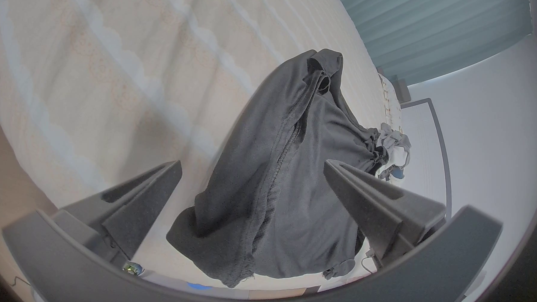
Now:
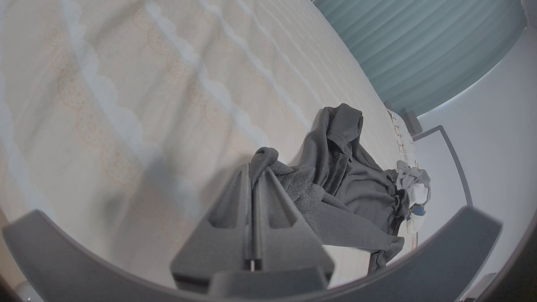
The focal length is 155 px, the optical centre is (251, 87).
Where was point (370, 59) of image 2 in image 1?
[365, 23]
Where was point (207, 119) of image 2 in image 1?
[196, 58]
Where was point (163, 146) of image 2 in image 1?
[160, 79]
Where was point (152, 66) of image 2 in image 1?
[149, 16]
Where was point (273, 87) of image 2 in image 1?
[258, 36]
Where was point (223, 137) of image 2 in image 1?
[210, 73]
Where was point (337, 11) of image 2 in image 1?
out of view
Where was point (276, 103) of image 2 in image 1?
[259, 49]
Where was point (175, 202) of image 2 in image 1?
[170, 123]
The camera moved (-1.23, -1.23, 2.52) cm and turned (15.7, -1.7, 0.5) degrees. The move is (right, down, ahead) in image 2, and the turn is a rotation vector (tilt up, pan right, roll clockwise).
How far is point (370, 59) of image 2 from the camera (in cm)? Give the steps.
Same point in image 1: (365, 23)
Lens distortion: too large to triangulate
Depth ≈ 129.4 cm
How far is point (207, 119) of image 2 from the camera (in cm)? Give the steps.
Same point in image 1: (196, 58)
Lens distortion: small
Without the rotation = (196, 58) rotated by (-15.7, 1.7, -0.5) degrees = (202, 101)
Disparity in y = 101 − 119 = -18 px
Pixels from centre = 101 − 87 = 14 px
Depth = (focal length × move down − pixels from centre × move ahead) / disparity = (155 × (-1.23) − 14 × 2.52) / (-18) = (-190.65 − 35.28) / (-18) = -225.93 / (-18) = 12.6 cm
